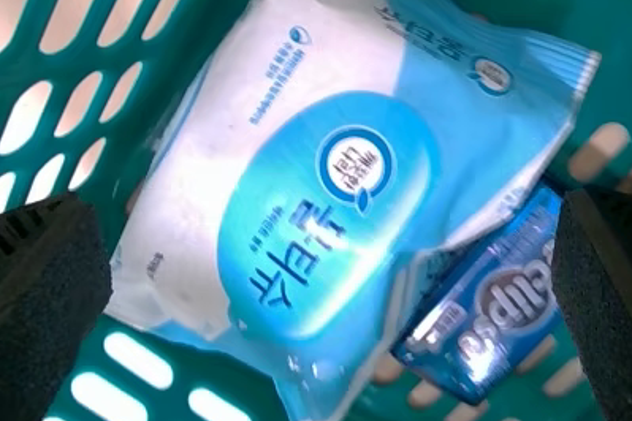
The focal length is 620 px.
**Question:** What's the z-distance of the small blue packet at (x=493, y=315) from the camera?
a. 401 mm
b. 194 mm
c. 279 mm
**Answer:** b

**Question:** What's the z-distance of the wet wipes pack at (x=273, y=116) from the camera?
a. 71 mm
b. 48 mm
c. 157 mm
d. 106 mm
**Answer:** c

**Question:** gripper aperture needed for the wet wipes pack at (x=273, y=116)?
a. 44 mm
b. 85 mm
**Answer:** b

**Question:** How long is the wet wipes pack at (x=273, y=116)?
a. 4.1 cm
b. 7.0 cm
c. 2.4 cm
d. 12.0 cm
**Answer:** d

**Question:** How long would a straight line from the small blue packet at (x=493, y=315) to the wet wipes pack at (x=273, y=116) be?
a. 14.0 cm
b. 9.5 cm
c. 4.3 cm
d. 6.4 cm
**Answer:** b

